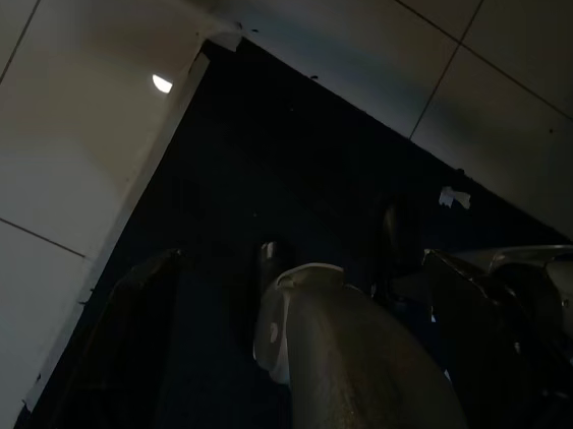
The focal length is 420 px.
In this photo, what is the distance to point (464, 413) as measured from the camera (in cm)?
8.7

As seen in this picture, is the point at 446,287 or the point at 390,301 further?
the point at 390,301

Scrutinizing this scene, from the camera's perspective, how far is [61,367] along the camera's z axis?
6.9 cm

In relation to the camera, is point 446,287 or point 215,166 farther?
point 215,166

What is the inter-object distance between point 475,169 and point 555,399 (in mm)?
678

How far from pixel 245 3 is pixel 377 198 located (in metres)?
0.346

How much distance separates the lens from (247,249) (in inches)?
24.48

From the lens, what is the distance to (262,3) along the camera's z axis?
58.6 cm

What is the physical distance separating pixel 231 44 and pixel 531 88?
19.46 inches

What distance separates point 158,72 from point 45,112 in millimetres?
164

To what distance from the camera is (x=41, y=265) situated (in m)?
0.577

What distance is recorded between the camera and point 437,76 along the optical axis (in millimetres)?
653

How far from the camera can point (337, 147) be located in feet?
2.083

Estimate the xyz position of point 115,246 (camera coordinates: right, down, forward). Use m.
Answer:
(-0.248, 0.046, 0.590)

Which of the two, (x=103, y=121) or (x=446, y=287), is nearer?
(x=446, y=287)

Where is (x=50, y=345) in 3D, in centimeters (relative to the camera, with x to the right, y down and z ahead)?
(-34.3, 19.0, 58.3)

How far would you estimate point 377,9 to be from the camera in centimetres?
62.4

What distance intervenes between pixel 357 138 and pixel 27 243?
50.7cm

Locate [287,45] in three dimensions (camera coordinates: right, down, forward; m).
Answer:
(0.002, -0.247, 0.602)

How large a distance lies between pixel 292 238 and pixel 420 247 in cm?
21.3

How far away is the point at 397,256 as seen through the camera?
637mm
